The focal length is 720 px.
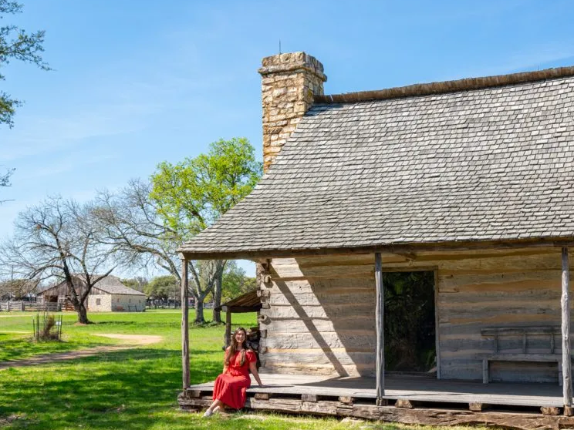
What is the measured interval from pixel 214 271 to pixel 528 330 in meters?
33.4

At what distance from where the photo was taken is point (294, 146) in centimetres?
1479

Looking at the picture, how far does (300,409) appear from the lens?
11021 mm

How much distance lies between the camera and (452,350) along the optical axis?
39.9 feet

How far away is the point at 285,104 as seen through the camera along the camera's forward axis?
15.9 meters

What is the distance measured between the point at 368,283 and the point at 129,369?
843 cm

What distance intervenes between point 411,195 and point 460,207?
117 cm

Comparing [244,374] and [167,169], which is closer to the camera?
[244,374]

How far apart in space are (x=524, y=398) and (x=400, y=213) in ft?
10.8

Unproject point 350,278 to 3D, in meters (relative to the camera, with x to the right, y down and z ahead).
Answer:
(1.14, 1.14, 12.94)

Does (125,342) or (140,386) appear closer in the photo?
(140,386)

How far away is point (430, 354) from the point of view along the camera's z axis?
12602 mm

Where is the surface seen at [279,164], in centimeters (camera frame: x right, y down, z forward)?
(-14, -100, 1432)

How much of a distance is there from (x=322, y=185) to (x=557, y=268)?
431 centimetres

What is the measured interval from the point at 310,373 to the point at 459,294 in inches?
124

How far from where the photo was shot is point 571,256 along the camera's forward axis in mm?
11503

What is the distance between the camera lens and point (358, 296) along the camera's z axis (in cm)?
1287

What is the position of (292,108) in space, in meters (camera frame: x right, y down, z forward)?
(0.11, -2.34, 15.85)

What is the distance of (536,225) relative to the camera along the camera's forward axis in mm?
9738

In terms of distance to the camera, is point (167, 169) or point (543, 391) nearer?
point (543, 391)

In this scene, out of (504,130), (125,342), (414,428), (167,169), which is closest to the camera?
(414,428)

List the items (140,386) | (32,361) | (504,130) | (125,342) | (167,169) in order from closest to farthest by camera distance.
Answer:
(504,130) < (140,386) < (32,361) < (125,342) < (167,169)

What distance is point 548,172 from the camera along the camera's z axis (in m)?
11.5
